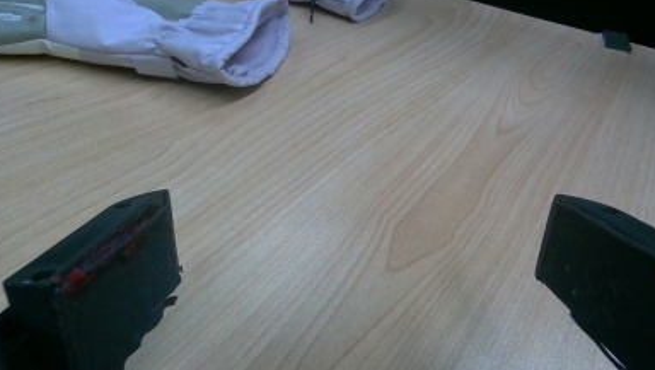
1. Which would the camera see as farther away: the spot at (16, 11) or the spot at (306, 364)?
The spot at (16, 11)
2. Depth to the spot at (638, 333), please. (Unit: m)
~0.064 m
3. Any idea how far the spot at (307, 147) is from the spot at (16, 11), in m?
~0.237 m
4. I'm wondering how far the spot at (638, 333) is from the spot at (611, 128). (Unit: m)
~0.224 m
